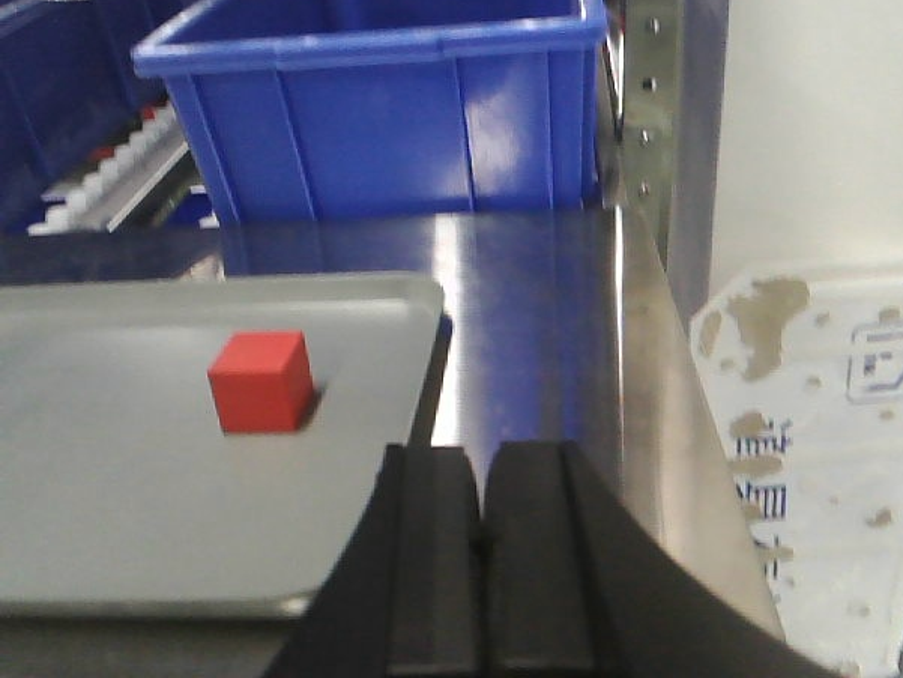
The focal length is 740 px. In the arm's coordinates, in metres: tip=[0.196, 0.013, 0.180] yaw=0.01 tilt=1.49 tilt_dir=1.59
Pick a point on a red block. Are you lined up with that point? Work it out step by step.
Red block: at (263, 382)
Going straight down, the gripper lands at: (481, 475)
Error right in the picture ≈ -0.109 m
Error up in the picture ≈ 0.193 m
Picture right, in the arm's axes = (cos(yaw), sin(yaw)) = (cos(0.01), sin(0.01)) = (1.000, 0.010)
Picture up, in the arm's axes = (-sin(yaw), cos(yaw)) = (-0.010, 1.000)
Move = error right × picture right + error up × picture up = -0.109 × (1.000, 0.010) + 0.193 × (-0.010, 1.000) = (-0.111, 0.192) m
New position = tip + move = (0.196, 0.013) + (-0.111, 0.192) = (0.085, 0.205) m
Distance to move = √((-0.111)² + 0.192²) = 0.222 m
Lined up (within 0.02 m)? 0.222 ≥ 0.02, so no
